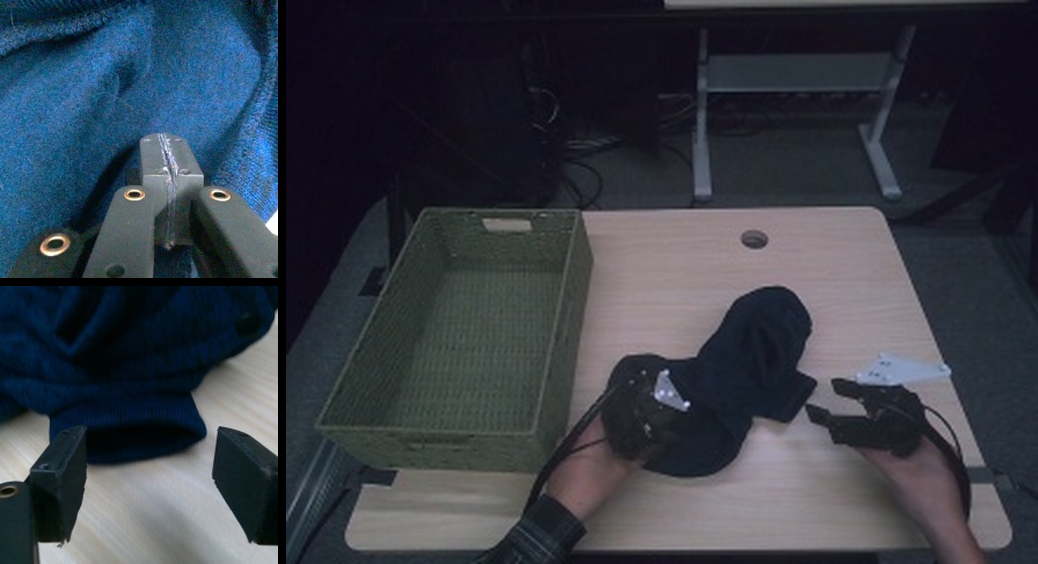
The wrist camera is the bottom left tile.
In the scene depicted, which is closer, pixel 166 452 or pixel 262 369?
pixel 166 452

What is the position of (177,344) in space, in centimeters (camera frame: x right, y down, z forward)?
(2.4, -4.9, 15.6)

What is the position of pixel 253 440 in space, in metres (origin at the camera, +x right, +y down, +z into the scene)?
(0.039, 0.005, 0.088)

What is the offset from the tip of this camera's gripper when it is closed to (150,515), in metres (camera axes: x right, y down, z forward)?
(0.003, 0.044, 0.028)

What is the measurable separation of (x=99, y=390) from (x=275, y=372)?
136 mm

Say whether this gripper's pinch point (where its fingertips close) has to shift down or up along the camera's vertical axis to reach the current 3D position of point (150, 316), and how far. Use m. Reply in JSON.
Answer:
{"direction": "up", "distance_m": 0.070}

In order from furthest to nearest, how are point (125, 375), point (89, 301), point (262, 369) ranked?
point (262, 369) → point (125, 375) → point (89, 301)

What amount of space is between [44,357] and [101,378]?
0.123ft

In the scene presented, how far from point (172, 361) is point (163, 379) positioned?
0.039 feet

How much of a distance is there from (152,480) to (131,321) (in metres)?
0.095

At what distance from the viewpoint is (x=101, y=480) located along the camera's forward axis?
0.152 m

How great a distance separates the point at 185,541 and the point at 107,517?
0.145 ft

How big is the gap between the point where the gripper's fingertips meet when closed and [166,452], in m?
0.049

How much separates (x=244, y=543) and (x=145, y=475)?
63mm

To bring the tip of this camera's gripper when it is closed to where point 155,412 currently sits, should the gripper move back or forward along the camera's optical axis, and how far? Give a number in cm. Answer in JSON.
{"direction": "forward", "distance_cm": 4.0}

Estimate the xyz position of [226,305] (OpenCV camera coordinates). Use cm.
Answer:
(5.1, -7.1, 15.0)

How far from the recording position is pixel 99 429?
5.83 inches

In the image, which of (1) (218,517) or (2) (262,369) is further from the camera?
(2) (262,369)

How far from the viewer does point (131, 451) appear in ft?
0.514

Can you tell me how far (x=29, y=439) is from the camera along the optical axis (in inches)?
6.54

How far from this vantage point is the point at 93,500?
145mm

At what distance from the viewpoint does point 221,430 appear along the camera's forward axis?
0.097 metres

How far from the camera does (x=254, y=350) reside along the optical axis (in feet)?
0.689

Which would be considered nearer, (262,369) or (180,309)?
(180,309)

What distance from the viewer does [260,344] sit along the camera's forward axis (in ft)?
0.702

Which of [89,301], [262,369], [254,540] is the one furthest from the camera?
[262,369]

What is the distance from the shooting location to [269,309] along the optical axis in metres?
0.153
